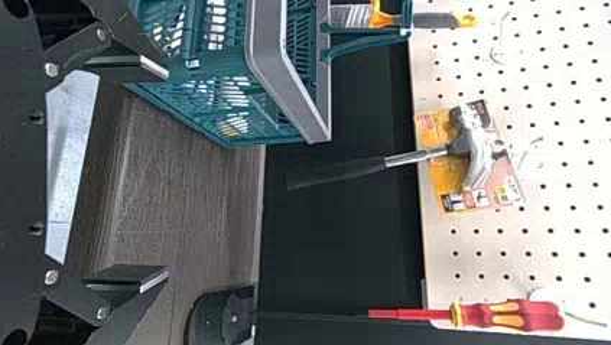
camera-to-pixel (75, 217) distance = 0.26 metres
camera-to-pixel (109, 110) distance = 0.28 metres
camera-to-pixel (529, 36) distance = 0.46 metres
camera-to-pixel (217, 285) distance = 0.41 metres
